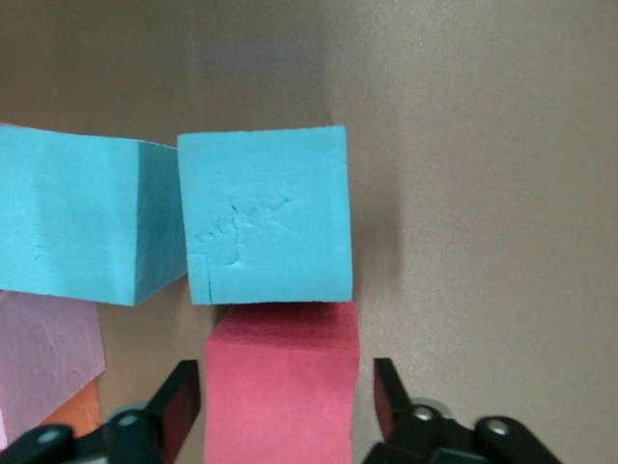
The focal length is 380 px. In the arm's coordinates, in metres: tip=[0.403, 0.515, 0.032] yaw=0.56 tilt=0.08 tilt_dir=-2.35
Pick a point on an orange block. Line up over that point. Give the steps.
Orange block: pixel (80, 413)
Spot straight below the gripper: (286, 369)
Gap right in the image ≈ -0.111 m
Gap up in the image ≈ -0.036 m
Image right, in the arm's axes = (cos(yaw), sin(yaw)) = (cos(0.56), sin(0.56)) = (0.847, 0.531)
Image up, in the arm's axes = (-sin(yaw), cos(yaw)) = (-0.531, 0.847)
Move = gap right × image right + gap up × image up = -0.111 × (0.847, 0.531) + (-0.036) × (-0.531, 0.847) = (-0.075, -0.089) m
Goal = tip + move = (0.403, 0.515) + (-0.075, -0.089) = (0.328, 0.426) m
Distance to move = √((-0.075)² + (-0.089)²) = 0.116 m
Lined up before moving (within 0.02 m)? 0.116 ≥ 0.02, so no
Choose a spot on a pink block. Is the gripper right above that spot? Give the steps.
Pink block: pixel (282, 360)
Spot straight below the gripper: (286, 369)
Gap right in the image ≈ 0.002 m
Gap up in the image ≈ 0.016 m
Image right, in the arm's axes = (cos(yaw), sin(yaw)) = (cos(0.56), sin(0.56)) = (0.847, 0.531)
Image up, in the arm's axes = (-sin(yaw), cos(yaw)) = (-0.531, 0.847)
Move = gap right × image right + gap up × image up = 0.002 × (0.847, 0.531) + 0.016 × (-0.531, 0.847) = (-0.007, 0.015) m
Goal = tip + move = (0.403, 0.515) + (-0.007, 0.015) = (0.396, 0.530) m
Distance to move = √((-0.007)² + 0.015²) = 0.017 m
Lined up (within 0.02 m)? 0.017 < 0.02, so yes
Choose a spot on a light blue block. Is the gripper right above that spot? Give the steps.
Light blue block: pixel (266, 202)
Spot straight below the gripper: (286, 369)
Gap right in the image ≈ -0.002 m
Gap up in the image ≈ 0.074 m
Image right, in the arm's axes = (cos(yaw), sin(yaw)) = (cos(0.56), sin(0.56)) = (0.847, 0.531)
Image up, in the arm's axes = (-sin(yaw), cos(yaw)) = (-0.531, 0.847)
Move = gap right × image right + gap up × image up = -0.002 × (0.847, 0.531) + 0.074 × (-0.531, 0.847) = (-0.041, 0.062) m
Goal = tip + move = (0.403, 0.515) + (-0.041, 0.062) = (0.362, 0.577) m
Distance to move = √((-0.041)² + 0.062²) = 0.074 m
Lined up (within 0.02 m)? 0.074 ≥ 0.02, so no
